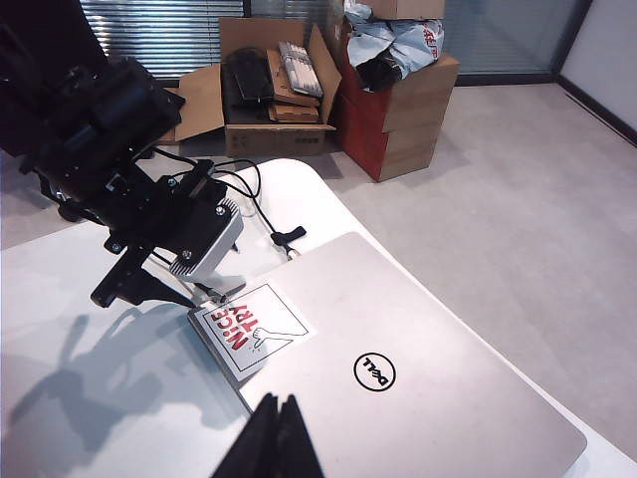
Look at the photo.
To be level with the white sticker near (260, 324), the gripper must still advance 28 centimetres.
Measured from the fingertips, the silver Dell laptop is 35 centimetres away.
Measured against the claw, the white sticker near (260, 324) lies left.
